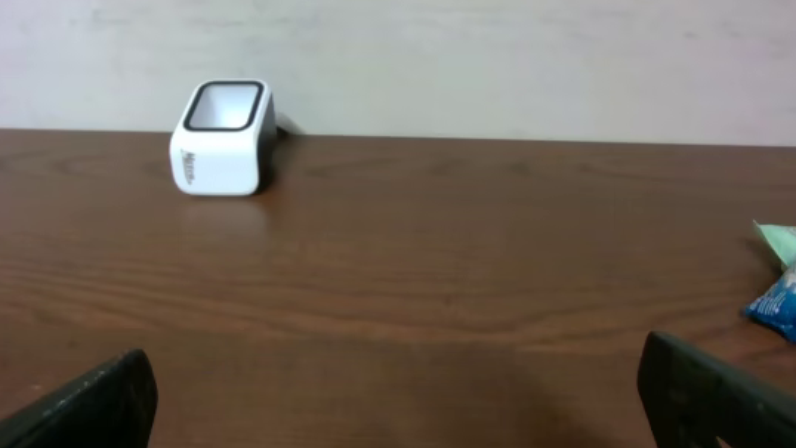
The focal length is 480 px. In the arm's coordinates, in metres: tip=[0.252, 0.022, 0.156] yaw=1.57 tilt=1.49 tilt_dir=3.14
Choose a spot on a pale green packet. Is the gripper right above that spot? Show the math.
Pale green packet: pixel (790, 240)
Going straight down, the gripper lands: below the picture
Error right in the picture ≈ 0.315 m
Error up in the picture ≈ 0.250 m
Picture right, in the arm's axes = (cos(yaw), sin(yaw)) = (cos(1.57), sin(1.57)) = (0.001, 1.000)
Picture up, in the arm's axes = (-sin(yaw), cos(yaw)) = (-1.000, 0.001)
Move = error right × picture right + error up × picture up = 0.315 × (0.001, 1.000) + 0.250 × (-1.000, 0.001) = (-0.250, 0.315) m
Target = tip + move = (0.252, 0.022) + (-0.250, 0.315) = (0.002, 0.337) m
Length of the move = √((-0.250)² + 0.315²) = 0.402 m
Lined up (within 0.02 m)? 0.402 ≥ 0.02, so no
